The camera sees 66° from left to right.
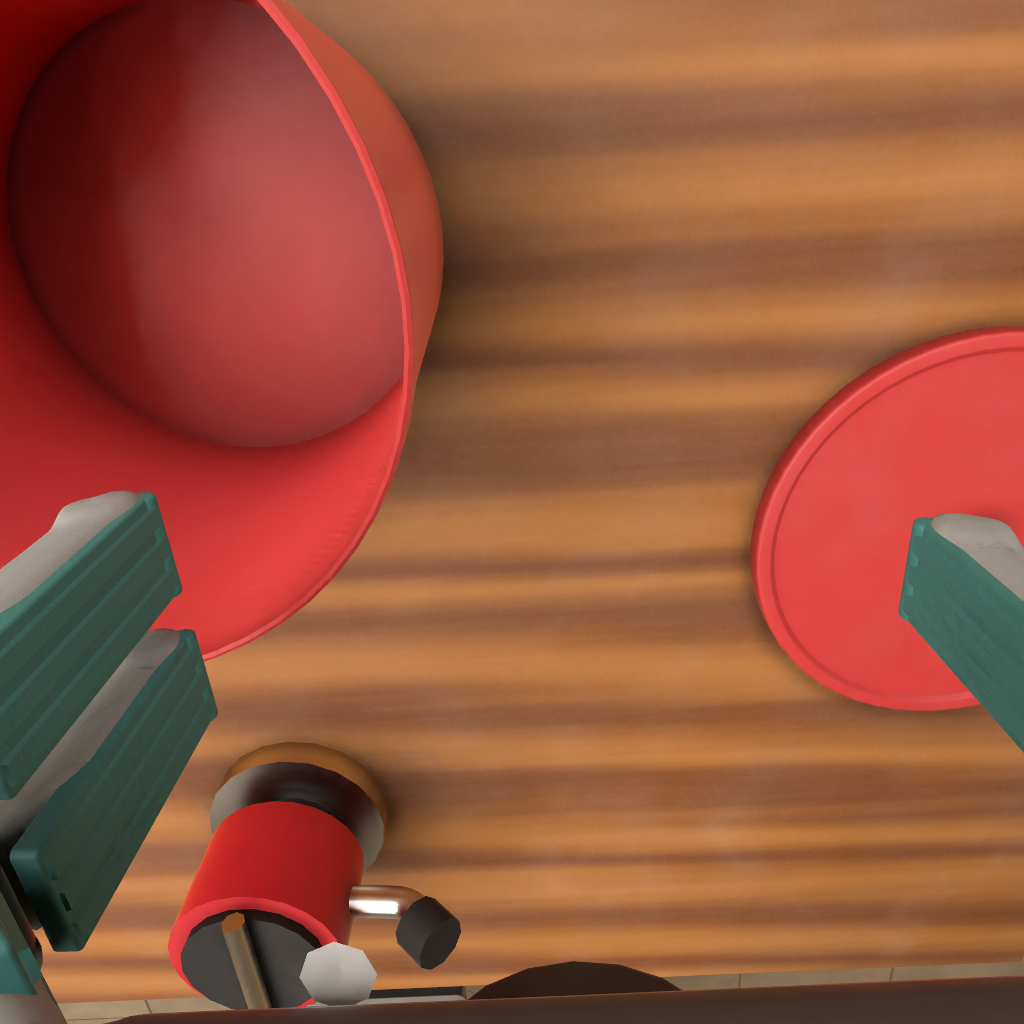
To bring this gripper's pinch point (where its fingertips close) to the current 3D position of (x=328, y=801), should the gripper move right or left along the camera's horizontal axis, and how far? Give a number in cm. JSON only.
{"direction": "left", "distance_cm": 8.4}

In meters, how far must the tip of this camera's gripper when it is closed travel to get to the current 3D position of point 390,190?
0.07

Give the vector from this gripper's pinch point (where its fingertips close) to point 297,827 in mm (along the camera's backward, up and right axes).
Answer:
(-171, -110, -88)

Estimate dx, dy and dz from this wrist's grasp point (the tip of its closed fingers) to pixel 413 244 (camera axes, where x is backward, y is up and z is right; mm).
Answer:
(-24, 66, -25)

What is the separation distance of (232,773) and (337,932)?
0.275ft

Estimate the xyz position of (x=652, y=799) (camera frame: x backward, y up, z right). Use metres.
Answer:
(-0.350, -0.129, 0.063)

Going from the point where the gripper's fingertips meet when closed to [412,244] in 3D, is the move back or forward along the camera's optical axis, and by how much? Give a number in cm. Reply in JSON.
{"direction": "forward", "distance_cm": 2.2}

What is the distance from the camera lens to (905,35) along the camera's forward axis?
22.5 centimetres

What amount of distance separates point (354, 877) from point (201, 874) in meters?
0.06

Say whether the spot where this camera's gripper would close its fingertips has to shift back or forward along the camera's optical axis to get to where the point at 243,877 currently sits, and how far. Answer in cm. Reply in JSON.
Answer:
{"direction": "forward", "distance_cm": 14.8}

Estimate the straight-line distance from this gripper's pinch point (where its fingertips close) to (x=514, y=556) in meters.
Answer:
0.17

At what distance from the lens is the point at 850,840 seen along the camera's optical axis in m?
0.36

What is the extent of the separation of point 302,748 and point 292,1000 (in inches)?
3.61

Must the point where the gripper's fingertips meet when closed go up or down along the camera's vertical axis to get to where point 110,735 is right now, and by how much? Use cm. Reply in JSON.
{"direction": "down", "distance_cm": 1.9}

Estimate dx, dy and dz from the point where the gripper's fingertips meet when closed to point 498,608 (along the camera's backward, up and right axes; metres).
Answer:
(-0.175, -0.025, -0.010)

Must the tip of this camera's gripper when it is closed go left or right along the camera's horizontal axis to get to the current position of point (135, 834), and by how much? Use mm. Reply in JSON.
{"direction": "left", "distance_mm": 59}

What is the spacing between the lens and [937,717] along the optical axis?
33.0cm

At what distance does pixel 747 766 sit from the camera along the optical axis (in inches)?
13.43

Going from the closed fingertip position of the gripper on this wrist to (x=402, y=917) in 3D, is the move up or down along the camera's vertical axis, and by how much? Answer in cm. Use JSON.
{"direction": "down", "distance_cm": 13.7}

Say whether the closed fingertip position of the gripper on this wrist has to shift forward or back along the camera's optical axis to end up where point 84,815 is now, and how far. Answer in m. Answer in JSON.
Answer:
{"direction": "back", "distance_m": 0.031}
